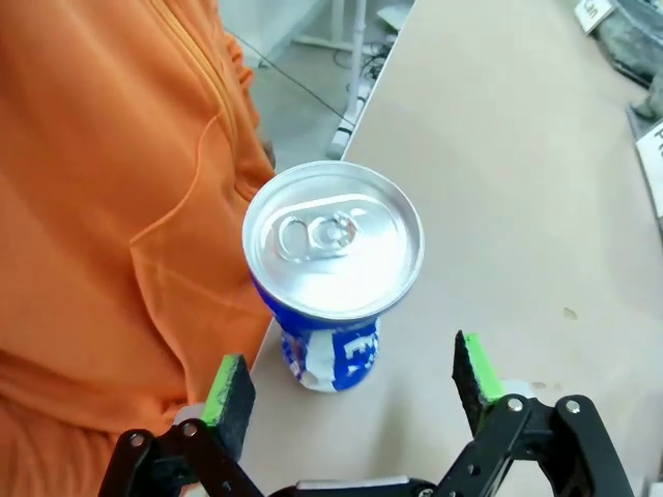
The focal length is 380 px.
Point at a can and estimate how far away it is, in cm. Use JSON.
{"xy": [332, 273], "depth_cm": 10.0}
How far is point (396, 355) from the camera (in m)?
0.213
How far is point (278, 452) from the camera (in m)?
0.185
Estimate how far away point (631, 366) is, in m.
0.204
